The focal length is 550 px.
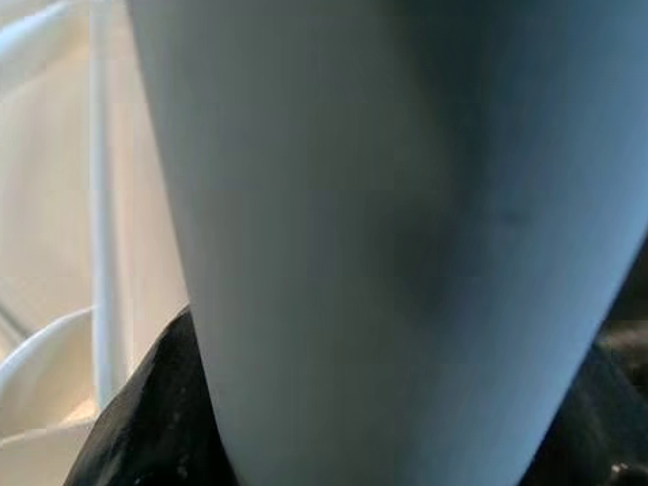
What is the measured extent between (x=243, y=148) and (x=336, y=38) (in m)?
0.01

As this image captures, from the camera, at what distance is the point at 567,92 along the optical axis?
4.5 cm

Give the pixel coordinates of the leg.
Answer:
[387,200]

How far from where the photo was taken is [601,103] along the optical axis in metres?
0.05

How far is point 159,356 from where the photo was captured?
0.07m

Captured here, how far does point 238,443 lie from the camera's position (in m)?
0.06

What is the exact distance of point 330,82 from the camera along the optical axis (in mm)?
45

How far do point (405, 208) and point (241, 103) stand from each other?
0.056 feet

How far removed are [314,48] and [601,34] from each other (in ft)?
0.07

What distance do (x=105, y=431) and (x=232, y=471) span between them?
15 millimetres

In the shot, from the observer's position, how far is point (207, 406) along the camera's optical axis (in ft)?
0.21

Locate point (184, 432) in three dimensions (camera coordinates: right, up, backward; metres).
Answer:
(-0.015, -0.021, -0.060)

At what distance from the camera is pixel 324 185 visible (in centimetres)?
4.9

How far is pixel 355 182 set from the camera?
4.9cm

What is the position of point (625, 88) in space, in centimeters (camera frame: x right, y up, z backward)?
(2.5, 1.3, -4.7)
